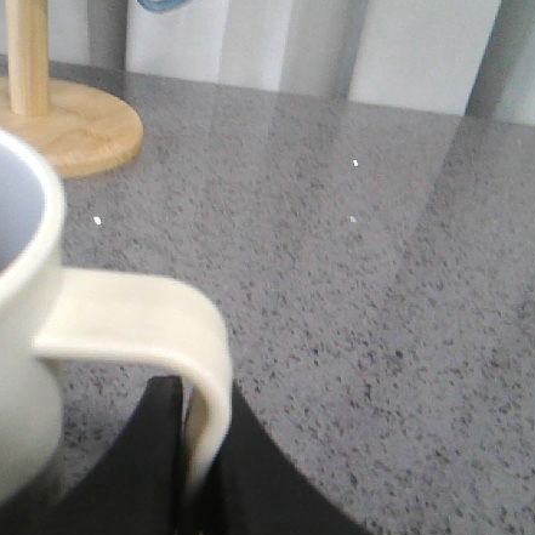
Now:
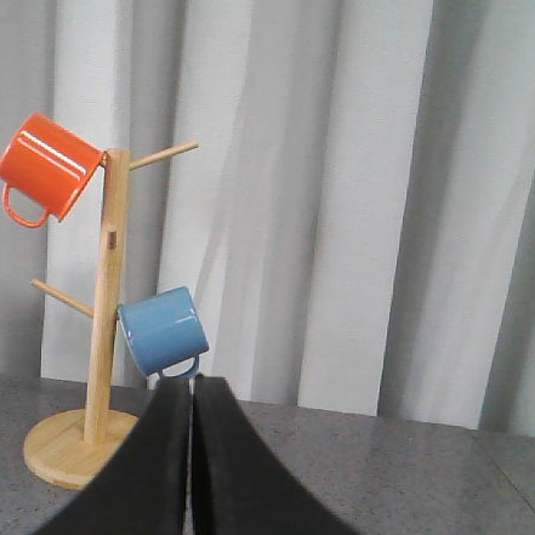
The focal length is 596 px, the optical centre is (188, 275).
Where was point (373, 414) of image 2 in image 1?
[459, 113]
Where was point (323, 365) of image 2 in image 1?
[397, 32]
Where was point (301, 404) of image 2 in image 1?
[354, 98]
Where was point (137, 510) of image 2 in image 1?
on the gripper
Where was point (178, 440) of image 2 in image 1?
on the gripper
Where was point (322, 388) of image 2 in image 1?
[389, 72]
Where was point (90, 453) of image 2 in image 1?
[23, 124]
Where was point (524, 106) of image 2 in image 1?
out of view
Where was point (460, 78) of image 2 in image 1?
out of view
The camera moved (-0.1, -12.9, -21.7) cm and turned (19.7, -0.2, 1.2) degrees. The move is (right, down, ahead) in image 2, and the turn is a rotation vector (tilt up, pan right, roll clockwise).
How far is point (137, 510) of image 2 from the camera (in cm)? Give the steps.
In image 1: it moves with the camera, so can't triangulate
Estimated depth ≈ 6.9 cm
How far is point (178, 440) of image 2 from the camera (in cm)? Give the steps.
In image 1: it moves with the camera, so can't triangulate
Estimated depth ≈ 8.8 cm
